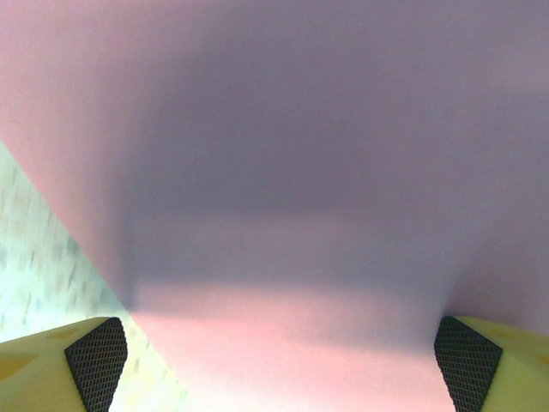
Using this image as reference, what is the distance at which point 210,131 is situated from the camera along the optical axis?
0.086 metres

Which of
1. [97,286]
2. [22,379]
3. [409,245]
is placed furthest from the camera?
[97,286]

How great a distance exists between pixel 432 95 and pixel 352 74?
1.8 centimetres

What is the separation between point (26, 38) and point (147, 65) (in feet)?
0.112

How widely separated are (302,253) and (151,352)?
0.207 ft

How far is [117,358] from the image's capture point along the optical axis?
90 mm

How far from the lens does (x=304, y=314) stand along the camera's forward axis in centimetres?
9.5

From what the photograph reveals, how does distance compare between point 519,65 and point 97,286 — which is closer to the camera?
point 519,65

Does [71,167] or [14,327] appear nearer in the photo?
[71,167]

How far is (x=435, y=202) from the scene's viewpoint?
0.264 ft

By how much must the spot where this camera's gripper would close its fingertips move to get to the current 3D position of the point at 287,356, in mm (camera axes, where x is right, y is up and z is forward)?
(2, -10, 9)

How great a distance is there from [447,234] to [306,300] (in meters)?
0.040

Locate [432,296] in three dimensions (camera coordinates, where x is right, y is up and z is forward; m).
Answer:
(0.041, -0.023, 0.088)

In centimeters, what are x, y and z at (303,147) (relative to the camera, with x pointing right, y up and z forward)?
(0.7, 1.5, 8.2)

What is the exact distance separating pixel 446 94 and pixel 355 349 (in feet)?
0.234

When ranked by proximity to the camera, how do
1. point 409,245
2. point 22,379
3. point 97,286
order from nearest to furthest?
point 22,379 < point 409,245 < point 97,286

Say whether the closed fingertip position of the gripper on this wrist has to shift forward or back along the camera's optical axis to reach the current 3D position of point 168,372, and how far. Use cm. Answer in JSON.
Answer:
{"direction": "forward", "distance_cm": 1.8}

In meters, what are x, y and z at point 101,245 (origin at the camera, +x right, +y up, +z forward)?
(-0.053, -0.011, 0.102)

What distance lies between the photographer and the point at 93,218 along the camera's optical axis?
100 mm

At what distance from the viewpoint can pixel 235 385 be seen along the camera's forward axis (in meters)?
0.108

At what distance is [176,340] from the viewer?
106 millimetres

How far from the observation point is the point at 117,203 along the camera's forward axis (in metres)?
0.097

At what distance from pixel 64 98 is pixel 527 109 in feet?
0.368

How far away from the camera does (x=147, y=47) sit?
0.081 metres

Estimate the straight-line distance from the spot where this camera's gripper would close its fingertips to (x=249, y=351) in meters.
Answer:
0.017

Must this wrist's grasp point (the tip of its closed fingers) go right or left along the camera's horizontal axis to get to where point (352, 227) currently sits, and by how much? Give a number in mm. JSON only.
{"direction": "right", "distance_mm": 18}

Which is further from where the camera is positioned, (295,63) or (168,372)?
(168,372)
